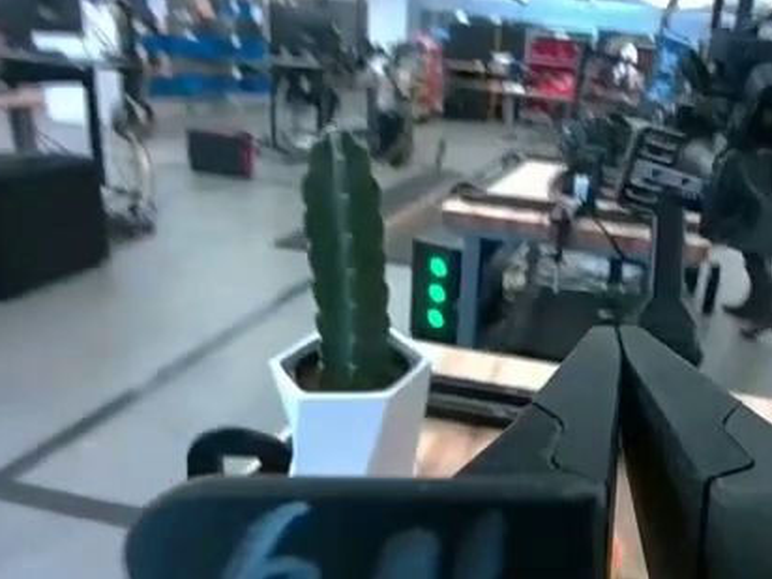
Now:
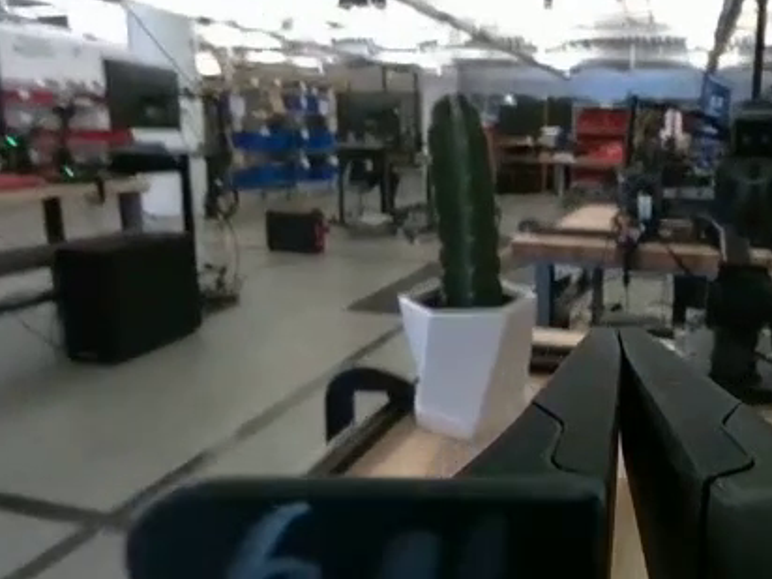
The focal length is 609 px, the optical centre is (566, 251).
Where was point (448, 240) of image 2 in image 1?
[327, 304]
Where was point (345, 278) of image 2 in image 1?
[275, 209]
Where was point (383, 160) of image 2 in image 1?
[320, 80]
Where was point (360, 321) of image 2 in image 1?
[288, 259]
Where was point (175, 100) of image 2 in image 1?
[75, 0]
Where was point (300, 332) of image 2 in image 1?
[222, 268]
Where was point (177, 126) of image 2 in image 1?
[78, 31]
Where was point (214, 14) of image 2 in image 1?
out of view
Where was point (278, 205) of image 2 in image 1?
[201, 121]
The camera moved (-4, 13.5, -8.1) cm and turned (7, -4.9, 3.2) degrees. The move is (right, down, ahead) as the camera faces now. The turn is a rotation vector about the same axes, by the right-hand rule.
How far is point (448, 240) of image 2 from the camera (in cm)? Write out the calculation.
Same point in image 1: (327, 304)
Lens distortion: small
Without the rotation = (327, 304) rotated by (-7, 4.9, -3.2) degrees = (387, 389)
Disparity in y = 389 - 240 = 149 px
Pixels from centre = 389 - 251 = 138 px
Depth = (focal length × move down - pixels from centre × move ahead) / disparity = (609 × 13.5 - 138 × (-8.1)) / 149 = (8221.5 - (-1117.8)) / 149 = 9339.3 / 149 = 62.7 cm
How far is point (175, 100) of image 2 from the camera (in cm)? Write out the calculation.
Same point in image 1: (75, 0)
Lens distortion: too large to triangulate
Estimated depth ≈ 393.7 cm
